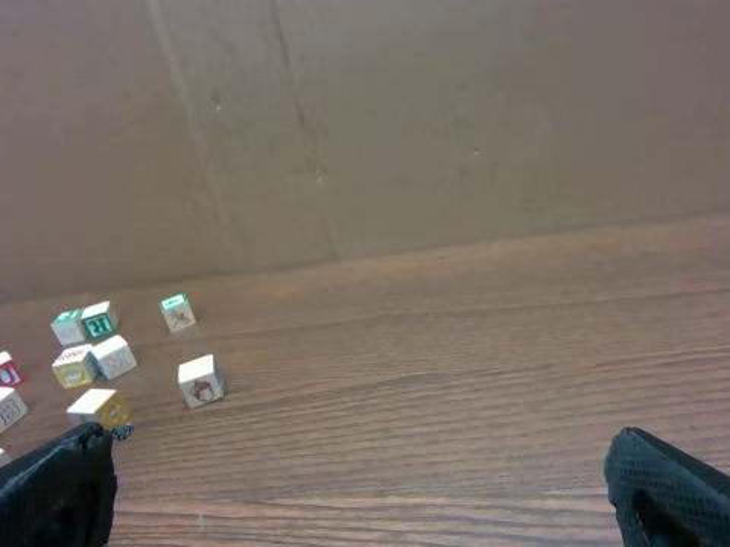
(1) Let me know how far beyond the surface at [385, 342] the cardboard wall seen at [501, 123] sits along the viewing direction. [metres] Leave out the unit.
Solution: 0.092
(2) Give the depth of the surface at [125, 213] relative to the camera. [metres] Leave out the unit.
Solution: 0.682
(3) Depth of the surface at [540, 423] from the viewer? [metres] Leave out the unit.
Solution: 0.330
